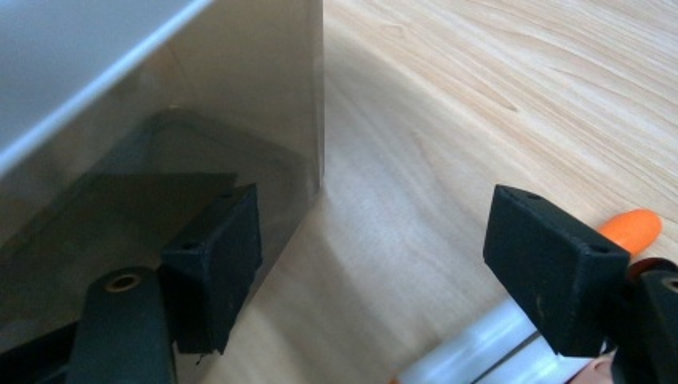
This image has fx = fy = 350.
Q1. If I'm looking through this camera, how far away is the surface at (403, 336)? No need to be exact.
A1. 14 cm

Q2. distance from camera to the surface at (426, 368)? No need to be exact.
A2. 12 cm

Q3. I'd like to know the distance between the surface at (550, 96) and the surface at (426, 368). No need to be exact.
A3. 17 cm

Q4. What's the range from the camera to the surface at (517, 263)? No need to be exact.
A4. 9 cm

